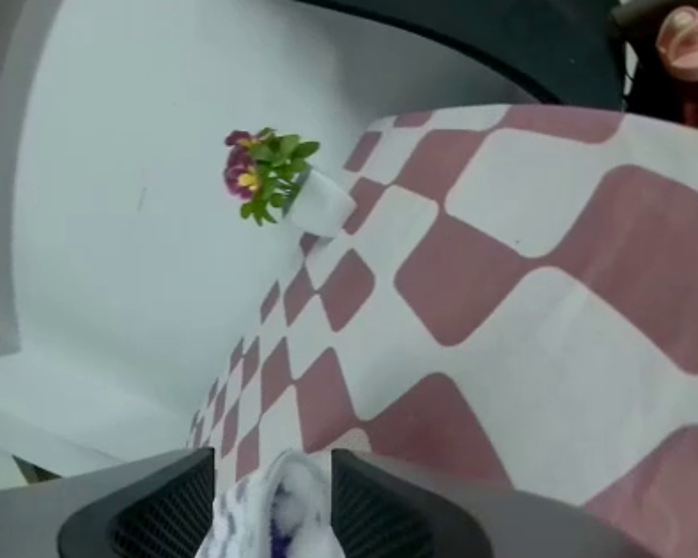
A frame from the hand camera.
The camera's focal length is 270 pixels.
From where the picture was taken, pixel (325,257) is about 35 centimetres away.
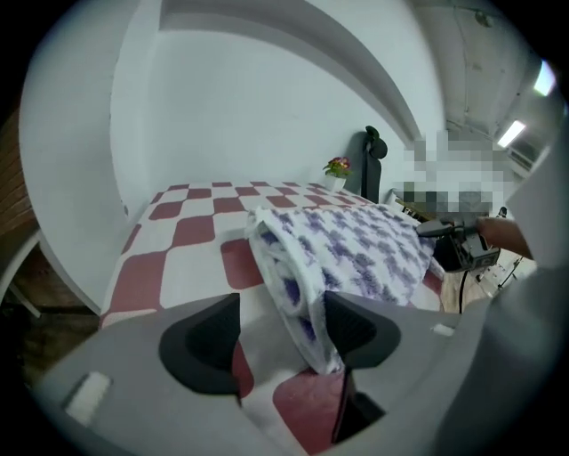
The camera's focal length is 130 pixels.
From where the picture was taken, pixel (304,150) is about 55 centimetres away.
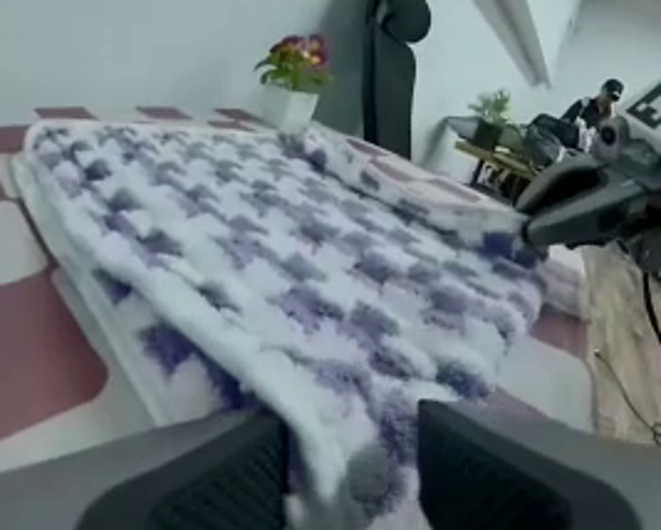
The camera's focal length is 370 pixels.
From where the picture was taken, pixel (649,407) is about 139 centimetres away.
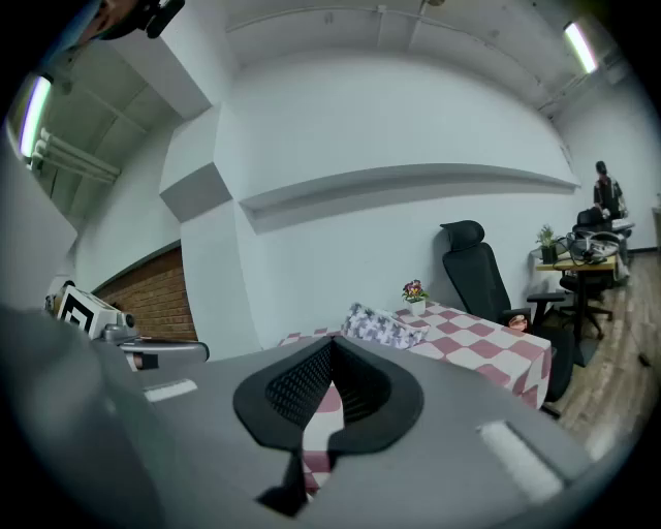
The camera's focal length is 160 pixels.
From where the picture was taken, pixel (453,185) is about 83 centimetres away.
